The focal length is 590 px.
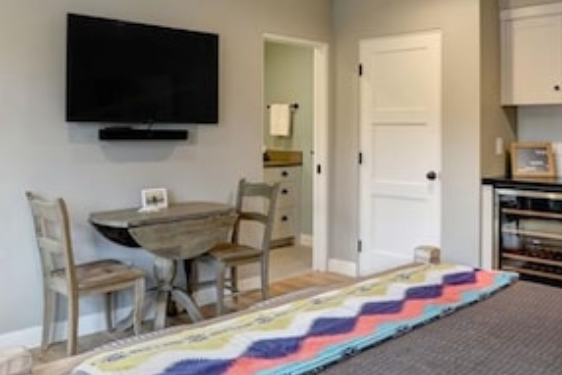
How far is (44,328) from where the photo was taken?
333cm

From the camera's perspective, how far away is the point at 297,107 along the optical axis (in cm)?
623

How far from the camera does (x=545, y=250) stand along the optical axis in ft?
13.1

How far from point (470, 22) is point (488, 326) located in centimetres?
282

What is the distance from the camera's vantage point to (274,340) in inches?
64.9

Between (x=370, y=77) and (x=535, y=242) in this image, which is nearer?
(x=535, y=242)

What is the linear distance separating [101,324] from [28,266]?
58cm

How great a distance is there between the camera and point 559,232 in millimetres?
3916

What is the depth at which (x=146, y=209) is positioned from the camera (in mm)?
3654

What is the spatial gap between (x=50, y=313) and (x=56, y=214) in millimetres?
652

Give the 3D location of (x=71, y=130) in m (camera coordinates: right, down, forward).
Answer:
(-1.22, -0.34, 3.45)

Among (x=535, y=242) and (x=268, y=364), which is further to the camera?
(x=535, y=242)

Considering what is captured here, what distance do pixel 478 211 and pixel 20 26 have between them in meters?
3.15

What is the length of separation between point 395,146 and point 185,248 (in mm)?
2004

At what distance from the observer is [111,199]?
3.65 metres

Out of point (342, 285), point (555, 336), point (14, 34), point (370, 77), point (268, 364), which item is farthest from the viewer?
point (370, 77)

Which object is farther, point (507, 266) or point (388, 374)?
point (507, 266)

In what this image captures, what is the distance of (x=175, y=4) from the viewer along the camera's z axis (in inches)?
151

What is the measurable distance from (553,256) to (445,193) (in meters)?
0.82

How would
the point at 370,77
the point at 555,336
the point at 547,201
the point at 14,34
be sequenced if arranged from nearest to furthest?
the point at 555,336
the point at 14,34
the point at 547,201
the point at 370,77

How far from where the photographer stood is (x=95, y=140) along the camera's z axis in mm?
3559

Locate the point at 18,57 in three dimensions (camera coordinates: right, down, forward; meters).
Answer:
(-1.43, -0.72, 3.19)

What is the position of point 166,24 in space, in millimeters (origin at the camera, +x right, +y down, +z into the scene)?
(-755, -1082, 3807)
